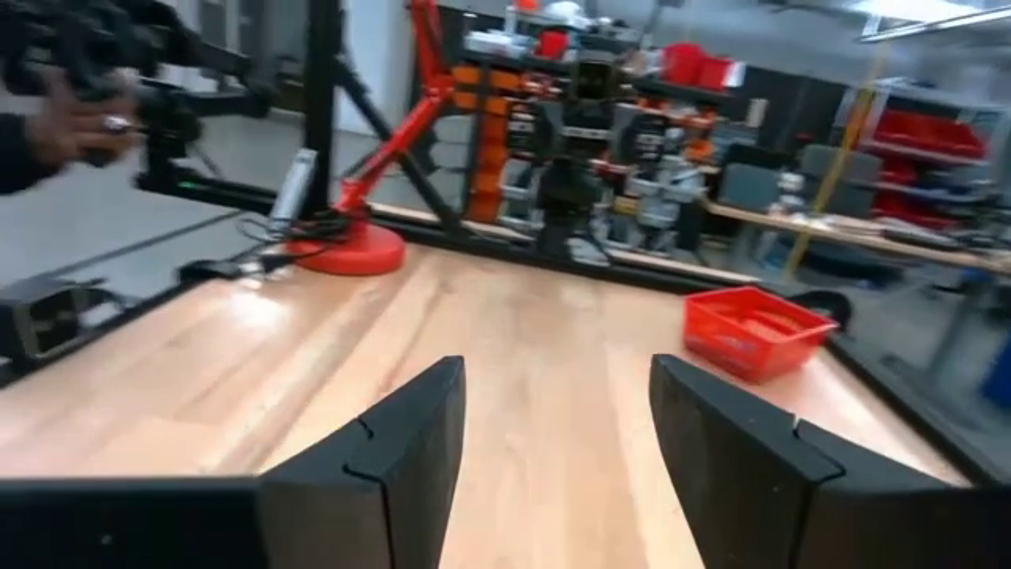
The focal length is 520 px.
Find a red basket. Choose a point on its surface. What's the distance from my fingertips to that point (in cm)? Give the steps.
Where the fingertips would meet: pixel (556, 374), depth ~ 10.9 cm
Red basket: pixel (724, 331), depth ~ 53.1 cm
Forward = object depth - fingertip depth = 53.1 - 10.9 = 42.2 cm
Right of the fingertips ~ 21.5 cm
Down from the fingertips ~ 2.8 cm
Straight-line distance = sqrt(forward**2 + right**2 + down**2) = sqrt(42.2**2 + 21.5**2 + 2.8**2) = 47.4 cm
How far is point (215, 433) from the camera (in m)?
0.316
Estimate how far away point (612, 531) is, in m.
0.303
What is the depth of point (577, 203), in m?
0.719
